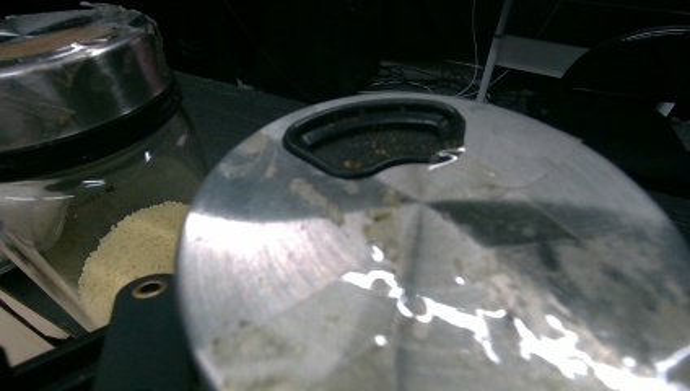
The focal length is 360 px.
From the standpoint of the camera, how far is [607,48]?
27.17 inches

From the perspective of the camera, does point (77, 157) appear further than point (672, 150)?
No

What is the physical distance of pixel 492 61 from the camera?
1729 millimetres

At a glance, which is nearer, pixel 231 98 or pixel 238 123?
pixel 238 123

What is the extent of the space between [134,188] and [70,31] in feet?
0.119

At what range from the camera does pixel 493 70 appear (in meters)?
1.817

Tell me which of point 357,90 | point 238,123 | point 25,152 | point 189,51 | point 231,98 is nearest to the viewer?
point 25,152

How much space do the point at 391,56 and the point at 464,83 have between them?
0.502 meters

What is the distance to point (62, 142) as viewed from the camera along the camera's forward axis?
6.9 centimetres

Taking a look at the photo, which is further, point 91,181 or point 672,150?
point 672,150

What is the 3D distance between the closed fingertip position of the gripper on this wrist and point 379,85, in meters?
2.104

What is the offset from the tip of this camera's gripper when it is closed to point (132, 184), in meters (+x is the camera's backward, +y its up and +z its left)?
(0.025, 0.009, 0.061)

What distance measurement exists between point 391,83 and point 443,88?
0.304 meters

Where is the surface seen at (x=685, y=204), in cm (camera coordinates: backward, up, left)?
(-19.2, -0.5, -18.7)

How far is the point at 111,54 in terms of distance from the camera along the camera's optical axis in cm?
7.1

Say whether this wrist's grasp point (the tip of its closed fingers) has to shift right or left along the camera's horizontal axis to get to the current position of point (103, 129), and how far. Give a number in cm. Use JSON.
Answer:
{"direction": "left", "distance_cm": 5.9}

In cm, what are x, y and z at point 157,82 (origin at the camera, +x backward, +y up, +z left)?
(-8.2, 2.6, 4.4)

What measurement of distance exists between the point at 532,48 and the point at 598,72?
1.043 m

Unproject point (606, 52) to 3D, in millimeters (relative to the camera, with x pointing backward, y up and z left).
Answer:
(-702, 284, -524)

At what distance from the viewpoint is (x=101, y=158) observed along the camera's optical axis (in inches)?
2.99

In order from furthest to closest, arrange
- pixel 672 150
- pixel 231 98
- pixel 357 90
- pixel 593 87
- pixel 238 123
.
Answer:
1. pixel 357 90
2. pixel 672 150
3. pixel 593 87
4. pixel 231 98
5. pixel 238 123

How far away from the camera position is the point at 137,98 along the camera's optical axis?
0.077 m

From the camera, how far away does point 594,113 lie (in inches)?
41.96

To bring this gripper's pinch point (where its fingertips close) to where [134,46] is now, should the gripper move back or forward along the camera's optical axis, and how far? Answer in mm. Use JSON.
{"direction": "back", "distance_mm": 37}

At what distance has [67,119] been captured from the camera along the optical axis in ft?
0.224

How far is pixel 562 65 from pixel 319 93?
3.746 ft
